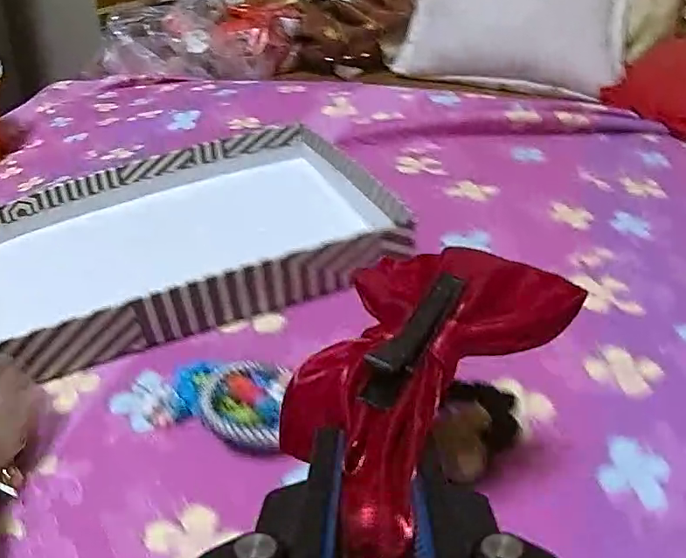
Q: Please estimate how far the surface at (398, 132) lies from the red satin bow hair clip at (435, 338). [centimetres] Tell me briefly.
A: Estimated: 44.1 cm.
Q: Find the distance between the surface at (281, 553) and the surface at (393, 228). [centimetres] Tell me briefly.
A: Somewhere around 27.0 cm.
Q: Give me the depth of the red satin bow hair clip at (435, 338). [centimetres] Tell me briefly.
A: 13.4 cm from the camera.
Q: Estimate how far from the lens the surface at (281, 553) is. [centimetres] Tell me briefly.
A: 7.5 cm from the camera.
